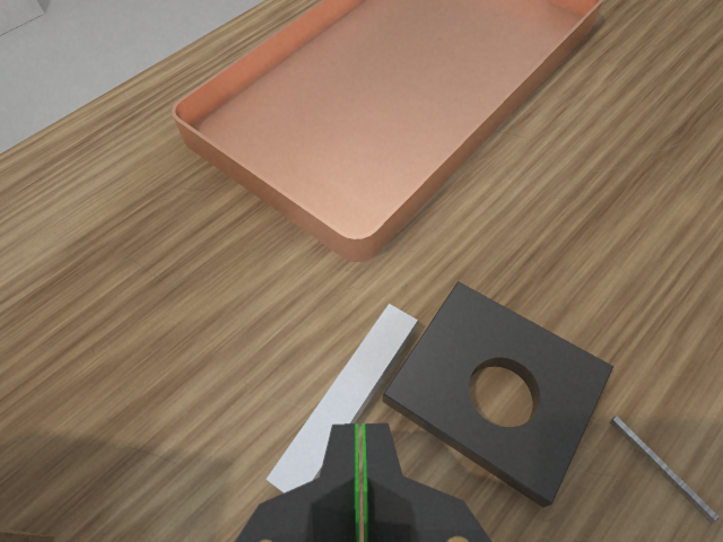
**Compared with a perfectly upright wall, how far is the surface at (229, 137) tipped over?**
90 deg.

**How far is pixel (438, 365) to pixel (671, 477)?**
8.6 centimetres.

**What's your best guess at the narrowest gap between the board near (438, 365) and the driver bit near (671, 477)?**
0.8 centimetres.

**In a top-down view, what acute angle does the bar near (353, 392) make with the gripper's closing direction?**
56 deg.

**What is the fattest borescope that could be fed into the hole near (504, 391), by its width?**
2.5 centimetres.

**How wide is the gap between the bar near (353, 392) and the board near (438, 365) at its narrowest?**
0.4 centimetres.

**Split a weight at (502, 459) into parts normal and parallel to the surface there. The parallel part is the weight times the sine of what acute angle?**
0 deg.

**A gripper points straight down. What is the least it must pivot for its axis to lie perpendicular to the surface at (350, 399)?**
0 deg.

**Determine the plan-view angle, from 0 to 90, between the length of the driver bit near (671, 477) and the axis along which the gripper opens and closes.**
54 deg.

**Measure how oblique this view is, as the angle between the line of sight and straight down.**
30 deg.

